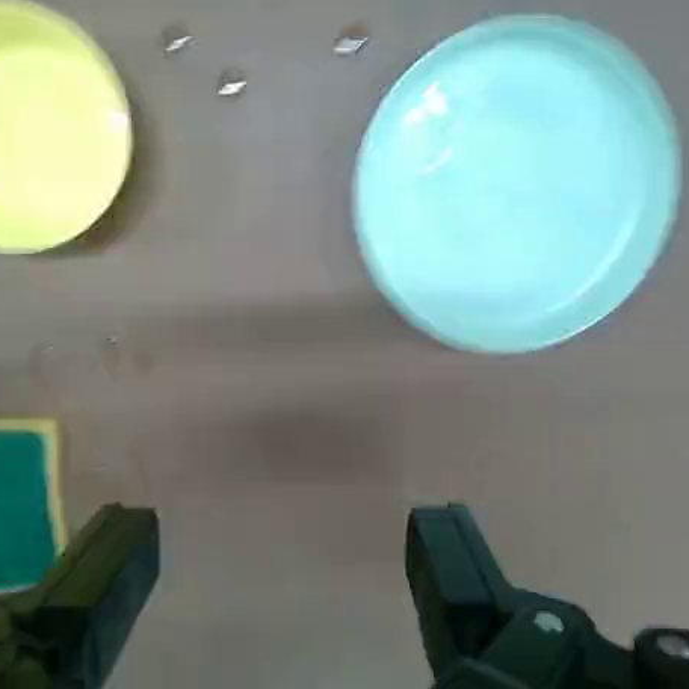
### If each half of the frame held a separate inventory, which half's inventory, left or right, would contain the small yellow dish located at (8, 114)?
left

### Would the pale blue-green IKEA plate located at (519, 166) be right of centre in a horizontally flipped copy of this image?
no

